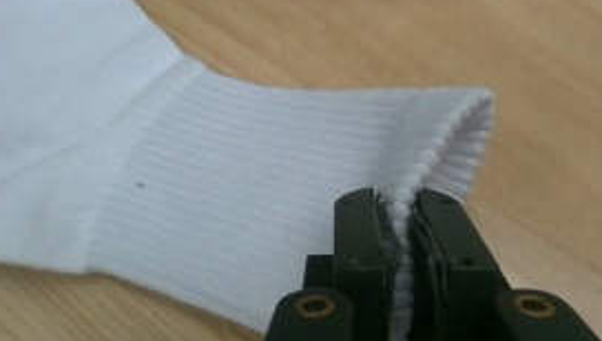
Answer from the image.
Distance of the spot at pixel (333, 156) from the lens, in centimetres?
12.9 cm.
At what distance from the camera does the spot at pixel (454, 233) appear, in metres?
I'd estimate 0.079 m.
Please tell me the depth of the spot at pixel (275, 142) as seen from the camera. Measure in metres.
Looks like 0.139 m.
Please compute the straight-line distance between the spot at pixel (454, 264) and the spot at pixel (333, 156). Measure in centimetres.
It comes to 6.2 cm.
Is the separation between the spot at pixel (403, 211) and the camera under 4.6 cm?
No
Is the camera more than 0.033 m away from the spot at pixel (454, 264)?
Yes
